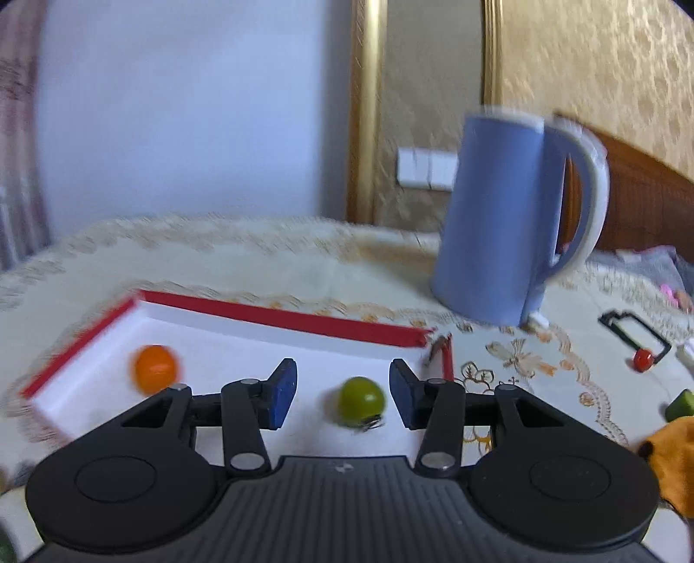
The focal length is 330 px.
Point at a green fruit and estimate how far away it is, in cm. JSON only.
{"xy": [361, 401], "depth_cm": 20.4}
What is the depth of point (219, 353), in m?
0.276
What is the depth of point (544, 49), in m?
0.653
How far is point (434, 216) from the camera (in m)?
0.863
